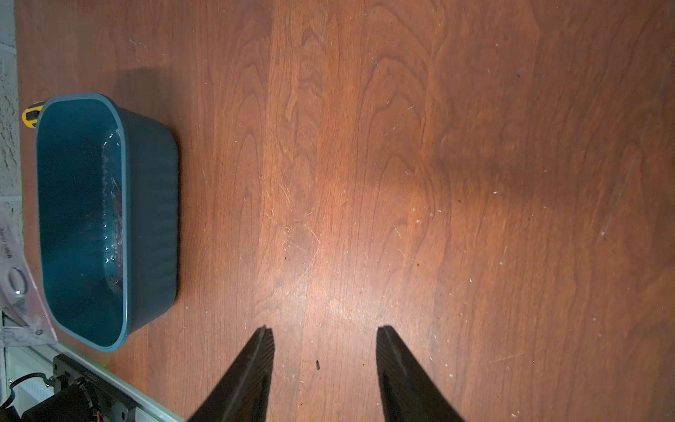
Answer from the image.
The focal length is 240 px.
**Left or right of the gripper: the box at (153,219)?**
left

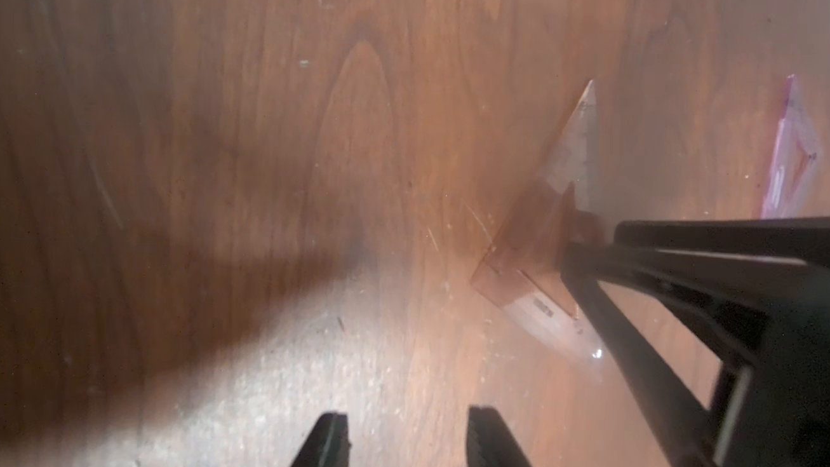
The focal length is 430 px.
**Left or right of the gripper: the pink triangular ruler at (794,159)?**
right

